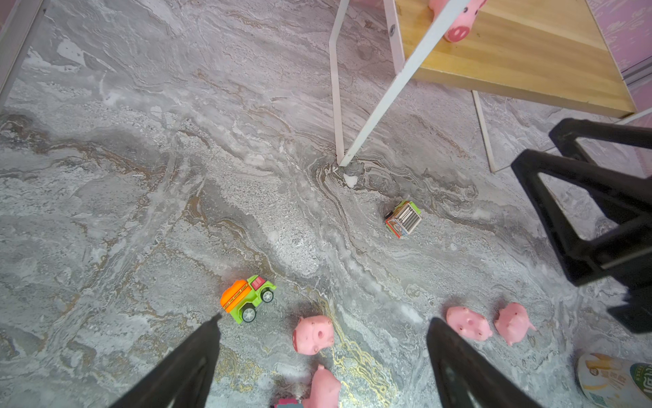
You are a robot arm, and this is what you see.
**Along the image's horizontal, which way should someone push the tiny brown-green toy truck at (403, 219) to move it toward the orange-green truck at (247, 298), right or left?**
Left

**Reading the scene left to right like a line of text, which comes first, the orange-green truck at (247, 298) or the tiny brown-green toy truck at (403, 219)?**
The orange-green truck

